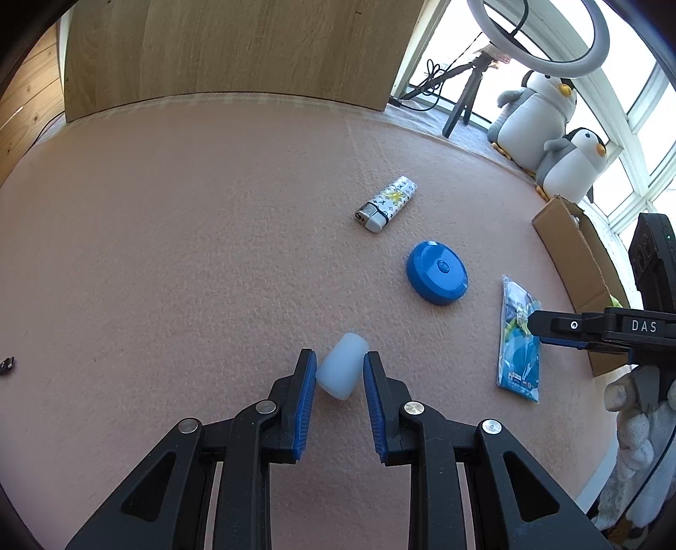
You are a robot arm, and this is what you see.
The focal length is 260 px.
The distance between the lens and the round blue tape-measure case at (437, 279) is 17.1 centimetres.
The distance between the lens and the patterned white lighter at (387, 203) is 19.9 centimetres.
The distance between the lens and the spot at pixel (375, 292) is 16.8 centimetres.
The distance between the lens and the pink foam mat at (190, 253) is 14.4 centimetres.
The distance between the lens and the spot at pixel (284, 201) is 18.5 centimetres.
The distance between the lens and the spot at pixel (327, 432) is 11.9 centimetres.
